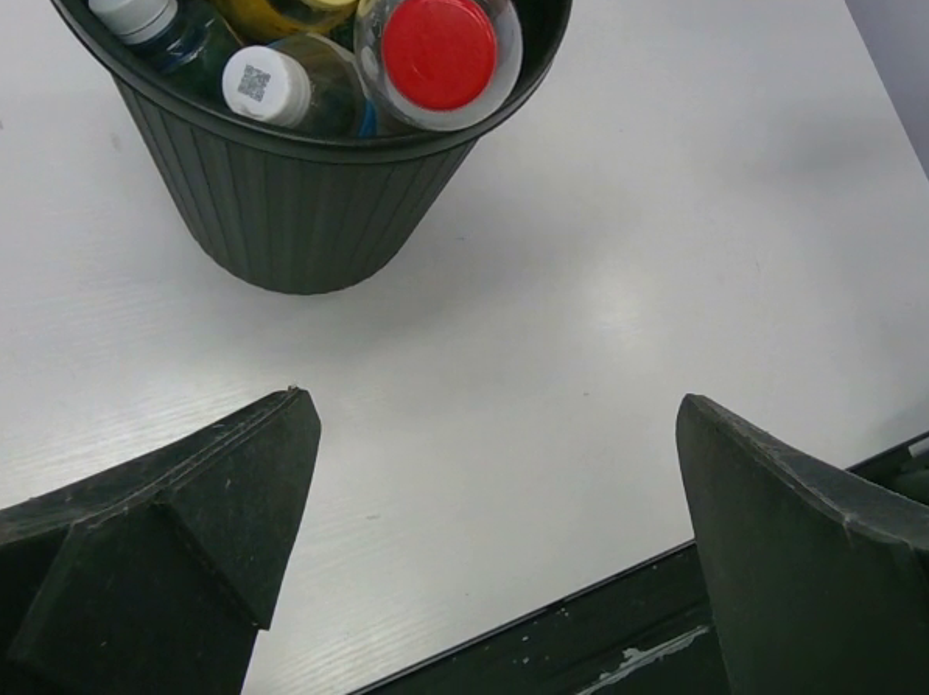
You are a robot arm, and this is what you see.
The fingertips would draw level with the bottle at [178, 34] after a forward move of 20.8 cm.
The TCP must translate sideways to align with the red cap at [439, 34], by 1.6 cm to the left.
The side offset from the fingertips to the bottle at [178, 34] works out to 14.8 cm to the left.
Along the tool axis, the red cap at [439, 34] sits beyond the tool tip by 9.3 cm.
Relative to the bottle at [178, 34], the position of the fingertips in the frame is lower.
